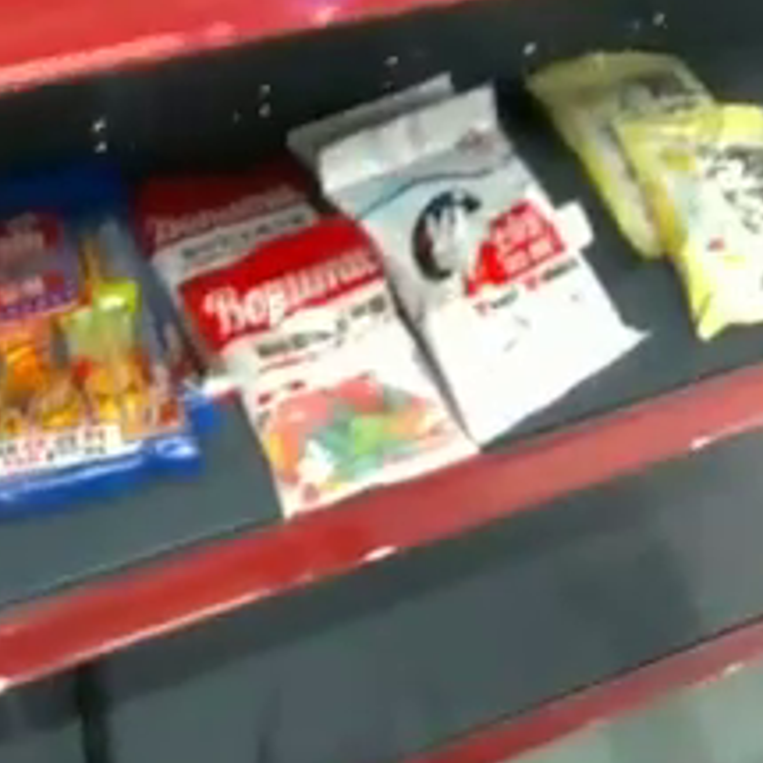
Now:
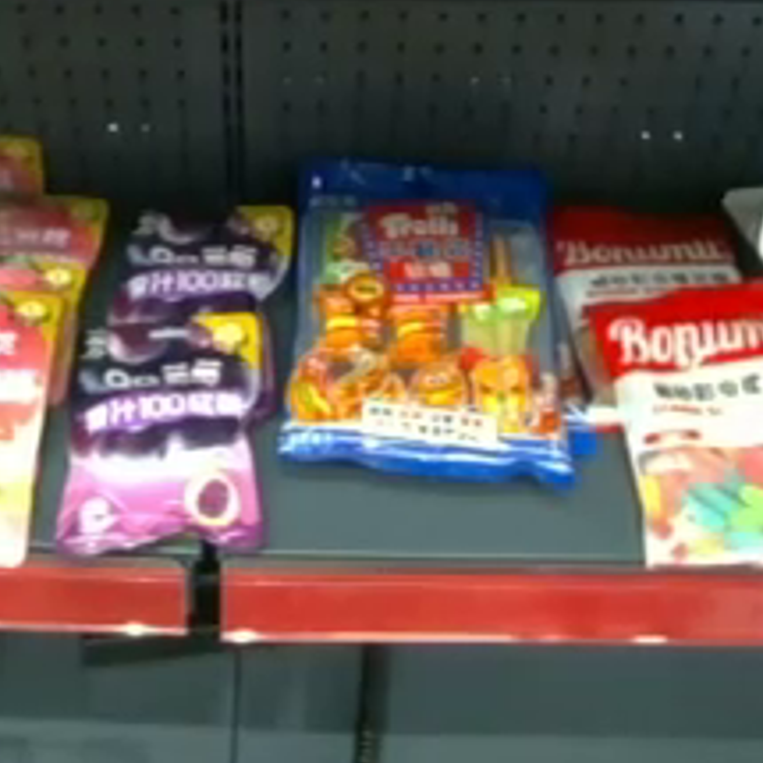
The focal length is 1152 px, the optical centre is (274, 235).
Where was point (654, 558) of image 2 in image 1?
[290, 509]
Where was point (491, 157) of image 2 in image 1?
[63, 151]
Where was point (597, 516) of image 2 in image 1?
[233, 484]
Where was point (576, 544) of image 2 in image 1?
[219, 518]
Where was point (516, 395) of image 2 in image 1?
[132, 394]
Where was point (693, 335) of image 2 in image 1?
[280, 289]
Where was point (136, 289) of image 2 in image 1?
out of view
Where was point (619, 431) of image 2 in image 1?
[236, 397]
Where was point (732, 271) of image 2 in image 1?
[307, 210]
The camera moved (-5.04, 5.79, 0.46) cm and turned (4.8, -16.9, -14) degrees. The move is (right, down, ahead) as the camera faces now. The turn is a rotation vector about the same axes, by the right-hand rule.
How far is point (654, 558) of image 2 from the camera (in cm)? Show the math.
In image 1: (290, 509)
Lens distortion: small
Without the rotation = (290, 509) rotated by (-4.8, 16.9, 14) degrees = (557, 665)
Shift in y = 665 - 558 = 107 px
Pixels from centre = 665 - 235 = 430 px
Depth = (focal length * move down - pixels from centre * move ahead) / shift = (1152 * 5.79 - 430 * 0.46) / 107 = (6670.08 - 197.8) / 107 = 6472.28 / 107 = 60.5 cm
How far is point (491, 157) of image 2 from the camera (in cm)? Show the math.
In image 1: (63, 151)
Lens distortion: small
Without the rotation = (63, 151) rotated by (-4.8, 16.9, 14) degrees = (417, 241)
Shift in y = 241 - 157 = 84 px
Pixels from centre = 241 - 235 = 6 px
Depth = (focal length * move down - pixels from centre * move ahead) / shift = (1152 * 5.79 - 6 * 0.46) / 84 = (6670.08 - 2.76) / 84 = 6667.32 / 84 = 79.4 cm
